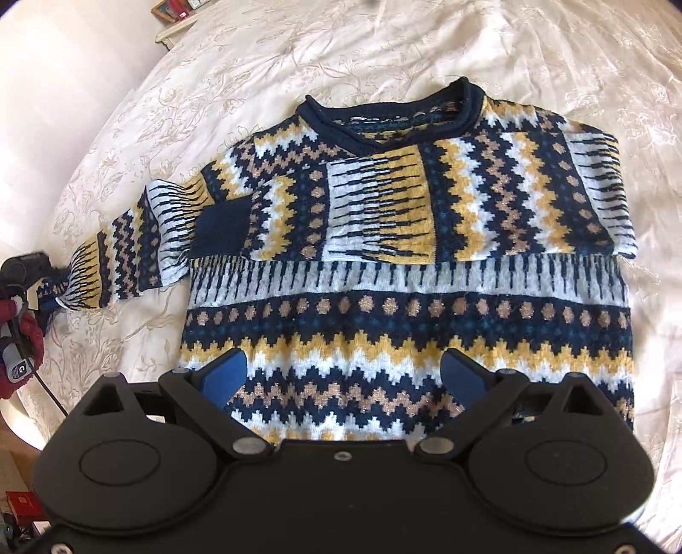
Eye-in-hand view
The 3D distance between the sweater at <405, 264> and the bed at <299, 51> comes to 393 mm.
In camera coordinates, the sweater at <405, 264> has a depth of 239 mm.
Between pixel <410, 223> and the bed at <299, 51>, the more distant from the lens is the bed at <299, 51>.
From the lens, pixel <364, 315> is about 229 mm away.
